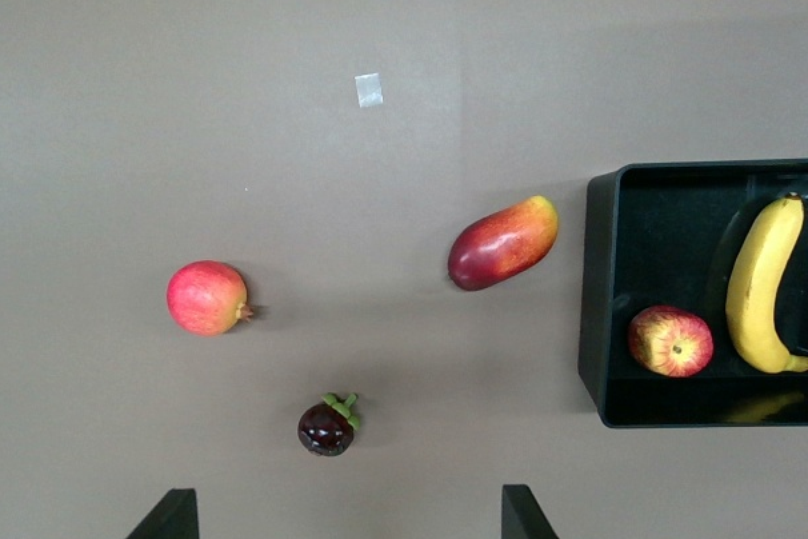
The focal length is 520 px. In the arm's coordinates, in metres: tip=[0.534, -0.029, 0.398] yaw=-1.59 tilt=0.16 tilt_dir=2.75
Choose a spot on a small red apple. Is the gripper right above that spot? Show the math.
Small red apple: at (670, 340)
Going straight down, the gripper lands at: (397, 272)
Gap right in the picture ≈ 0.265 m
Gap up in the picture ≈ -0.060 m
Picture right, in the arm's axes = (cos(yaw), sin(yaw)) = (cos(-1.59), sin(-1.59)) = (-0.019, -1.000)
Picture up, in the arm's axes = (-sin(yaw), cos(yaw)) = (1.000, -0.019)
Move = gap right × picture right + gap up × picture up = 0.265 × (-0.019, -1.000) + (-0.060) × (1.000, -0.019) = (-0.065, -0.264) m
New position = tip + move = (0.534, -0.029) + (-0.065, -0.264) = (0.469, -0.293) m
Length of the move = √((-0.065)² + (-0.264)²) = 0.272 m
Lined up (within 0.02 m)? 0.272 ≥ 0.02, so no
